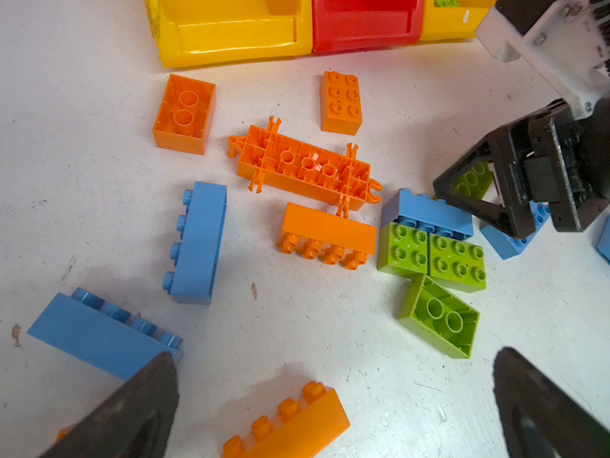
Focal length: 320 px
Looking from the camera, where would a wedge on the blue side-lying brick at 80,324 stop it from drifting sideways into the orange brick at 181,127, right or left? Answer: right
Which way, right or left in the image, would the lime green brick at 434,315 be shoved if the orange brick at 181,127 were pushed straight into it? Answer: right
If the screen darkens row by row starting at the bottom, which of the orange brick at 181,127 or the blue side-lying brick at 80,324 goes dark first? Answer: the blue side-lying brick
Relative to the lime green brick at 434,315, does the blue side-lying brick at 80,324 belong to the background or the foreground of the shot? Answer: the foreground
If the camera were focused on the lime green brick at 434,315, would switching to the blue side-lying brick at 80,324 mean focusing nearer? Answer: yes
